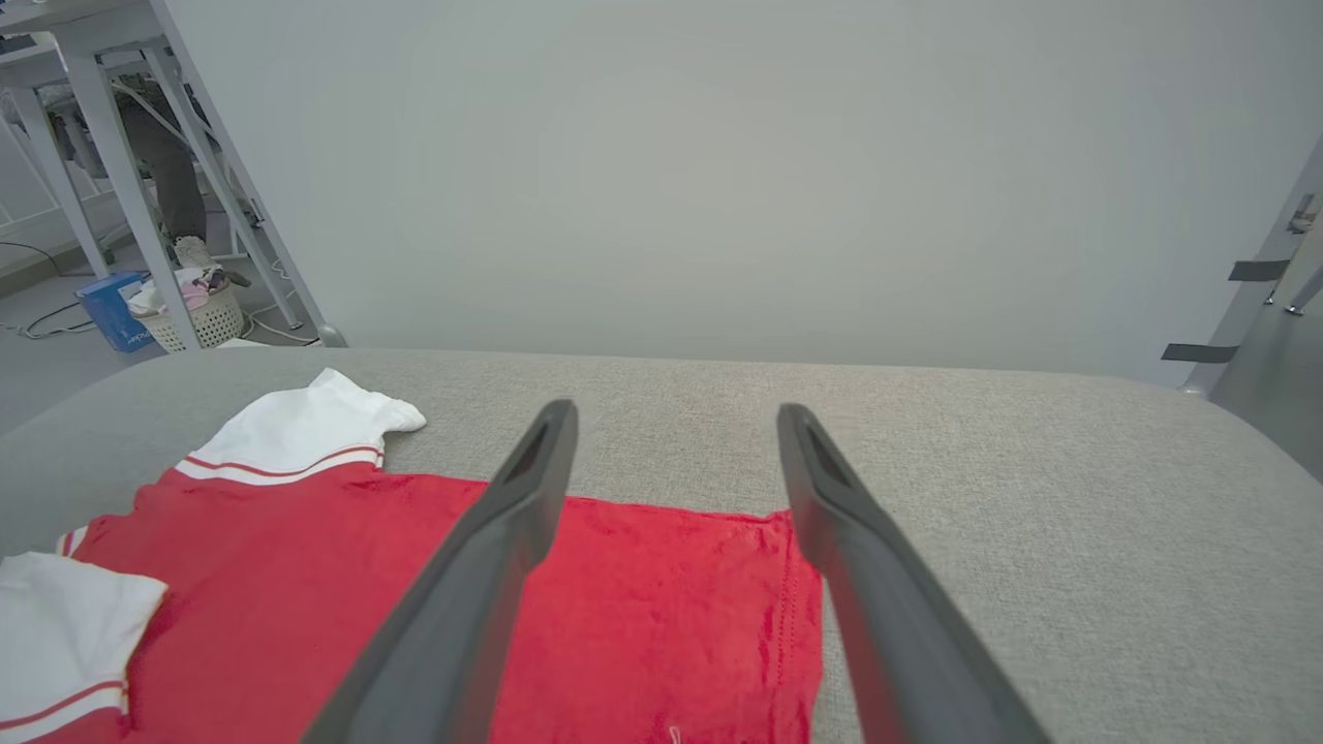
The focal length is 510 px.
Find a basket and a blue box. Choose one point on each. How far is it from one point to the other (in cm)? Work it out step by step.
Basket: pixel (218, 318), depth ≈ 136.5 cm
Blue box: pixel (110, 310), depth ≈ 145.0 cm
Difference across the image ≈ 43.2 cm
Depth difference = 145.0 - 136.5 = 8.5 cm
Total distance = sqrt(difference across the image^2 + depth difference^2) = sqrt(43.2^2 + 8.5^2) = 44.0 cm
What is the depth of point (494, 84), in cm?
53.7
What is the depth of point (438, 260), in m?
0.70
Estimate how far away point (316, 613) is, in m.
0.25
